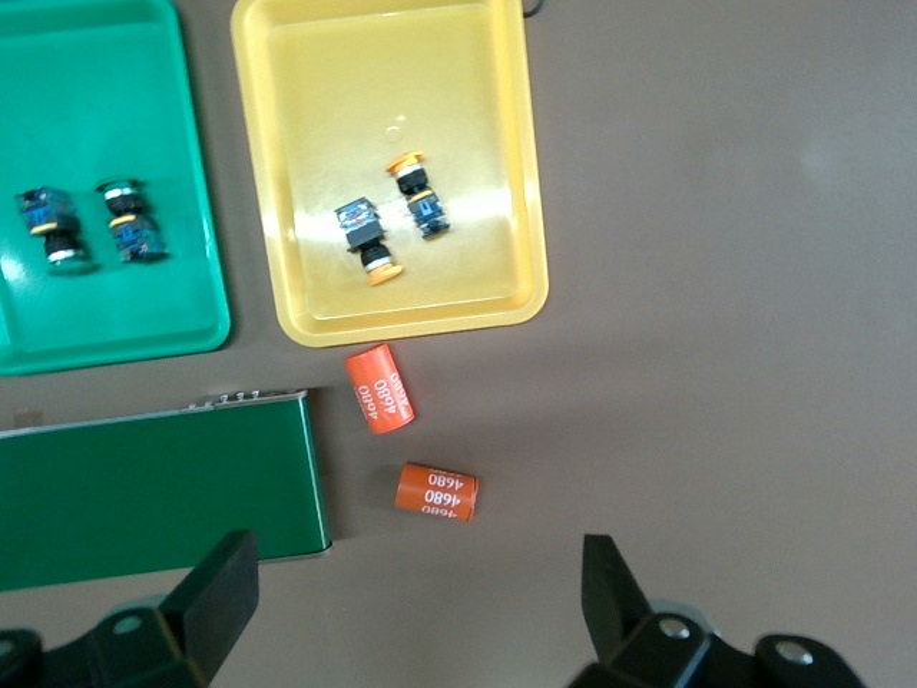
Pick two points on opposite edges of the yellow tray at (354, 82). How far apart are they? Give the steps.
Actual span ≈ 26.3 cm
Edges: (256, 175), (534, 149)
Apparent span = sqrt((534 - 256)^2 + (175 - 149)^2) = 279 px
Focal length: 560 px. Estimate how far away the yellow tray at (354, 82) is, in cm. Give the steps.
Distance from the camera = focal length * actual span / apparent span = 560 * 26.3 / 279 = 52.8 cm
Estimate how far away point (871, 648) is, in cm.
63.3
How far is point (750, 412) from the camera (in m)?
0.590
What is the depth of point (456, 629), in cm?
61.5
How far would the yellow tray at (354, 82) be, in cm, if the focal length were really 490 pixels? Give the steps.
Distance from the camera = focal length * actual span / apparent span = 490 * 26.3 / 279 = 46.2 cm
